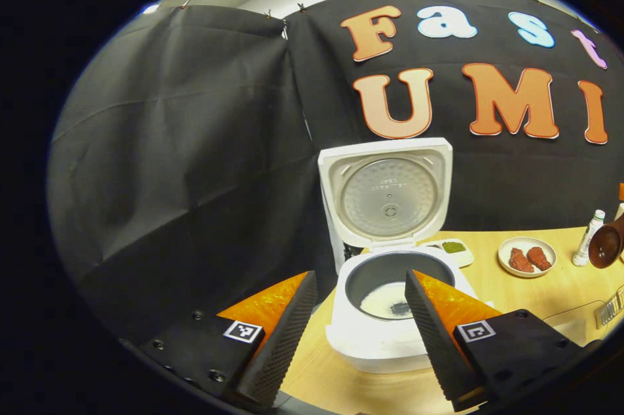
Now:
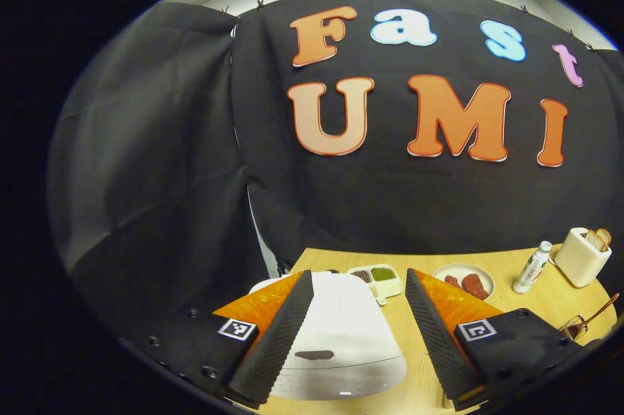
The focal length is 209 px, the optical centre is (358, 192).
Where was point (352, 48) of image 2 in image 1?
[405, 43]
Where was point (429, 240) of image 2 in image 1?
[494, 217]
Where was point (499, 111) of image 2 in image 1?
[545, 93]
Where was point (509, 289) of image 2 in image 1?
[569, 261]
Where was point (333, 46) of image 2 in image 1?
[388, 42]
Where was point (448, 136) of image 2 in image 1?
[505, 117]
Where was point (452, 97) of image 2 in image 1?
[502, 81]
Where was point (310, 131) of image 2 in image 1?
[378, 118]
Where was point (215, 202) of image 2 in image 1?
[291, 185]
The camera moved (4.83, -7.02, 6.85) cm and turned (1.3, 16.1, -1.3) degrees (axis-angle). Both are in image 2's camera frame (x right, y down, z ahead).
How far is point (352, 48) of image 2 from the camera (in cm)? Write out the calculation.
Same point in image 1: (405, 43)
Lens distortion: too large to triangulate
Estimated depth ~ 56.5 cm
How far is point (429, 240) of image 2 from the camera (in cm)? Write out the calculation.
Same point in image 1: (494, 217)
Lens distortion: too large to triangulate
Estimated depth ~ 77.2 cm
